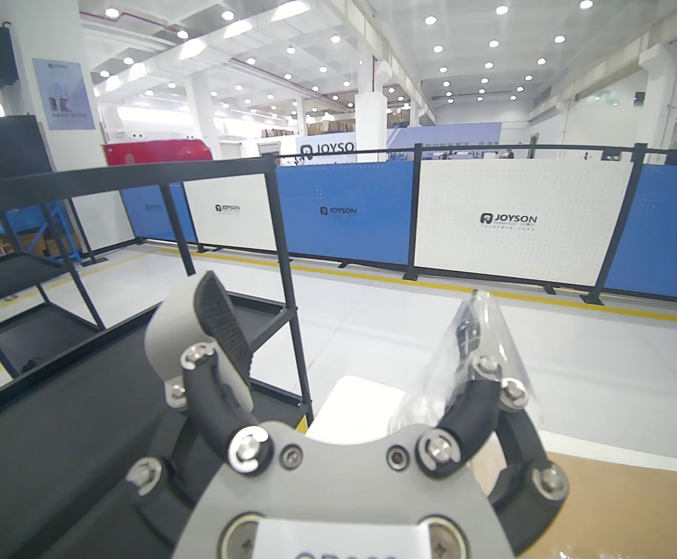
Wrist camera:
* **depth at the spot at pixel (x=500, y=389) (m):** 0.08
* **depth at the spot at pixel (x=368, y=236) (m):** 2.49
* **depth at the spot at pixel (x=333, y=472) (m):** 0.05
